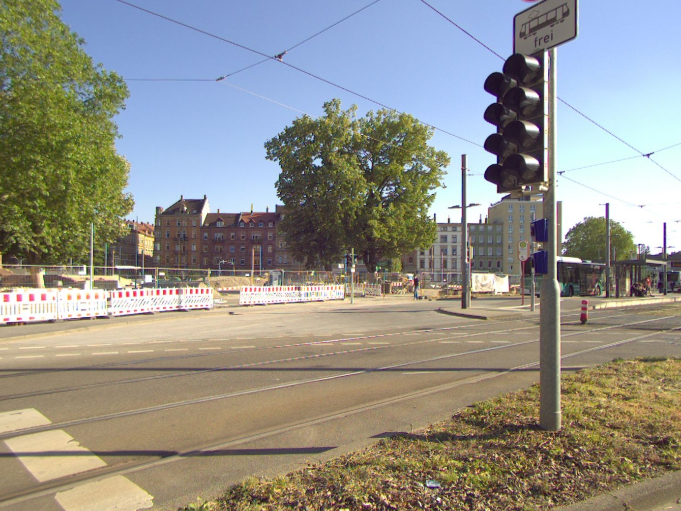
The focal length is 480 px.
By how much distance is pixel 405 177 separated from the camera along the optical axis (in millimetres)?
55893

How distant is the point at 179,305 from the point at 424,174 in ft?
146

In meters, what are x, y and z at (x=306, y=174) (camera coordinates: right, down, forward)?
(-3.68, -8.25, 51.40)

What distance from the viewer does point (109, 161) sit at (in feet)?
108

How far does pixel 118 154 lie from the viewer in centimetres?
3917

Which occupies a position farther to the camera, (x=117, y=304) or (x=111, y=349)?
(x=117, y=304)

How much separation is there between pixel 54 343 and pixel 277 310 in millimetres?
12356

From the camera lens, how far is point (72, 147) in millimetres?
24801

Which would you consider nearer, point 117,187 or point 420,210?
point 117,187

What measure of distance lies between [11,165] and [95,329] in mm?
16860

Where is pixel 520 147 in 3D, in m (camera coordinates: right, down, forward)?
(1.57, -0.91, 4.47)

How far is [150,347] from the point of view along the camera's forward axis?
9581mm

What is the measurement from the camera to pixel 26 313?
15.4m

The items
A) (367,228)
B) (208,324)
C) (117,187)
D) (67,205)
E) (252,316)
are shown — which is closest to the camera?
(208,324)

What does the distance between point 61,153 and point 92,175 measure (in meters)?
2.22

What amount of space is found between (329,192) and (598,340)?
1536 inches

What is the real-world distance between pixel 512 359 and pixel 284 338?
4.85 metres

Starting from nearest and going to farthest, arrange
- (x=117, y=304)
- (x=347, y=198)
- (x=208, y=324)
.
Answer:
(x=208, y=324) → (x=117, y=304) → (x=347, y=198)

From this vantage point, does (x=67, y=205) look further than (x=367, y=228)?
No

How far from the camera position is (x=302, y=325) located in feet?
45.9

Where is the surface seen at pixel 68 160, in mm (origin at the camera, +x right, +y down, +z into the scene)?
(-14705, -4944, 24966)

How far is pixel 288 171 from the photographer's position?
58.0m

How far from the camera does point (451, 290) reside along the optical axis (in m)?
42.1
